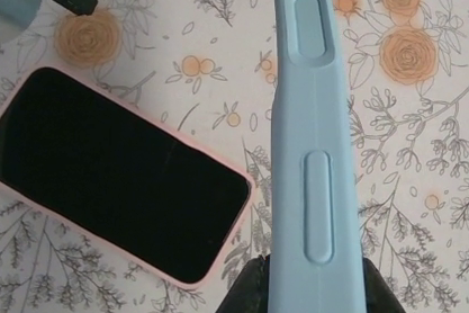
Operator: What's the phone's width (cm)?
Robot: 7.1
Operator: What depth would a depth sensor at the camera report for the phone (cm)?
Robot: 27.6
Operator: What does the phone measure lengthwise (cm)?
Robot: 14.8
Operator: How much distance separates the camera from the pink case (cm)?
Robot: 28.6
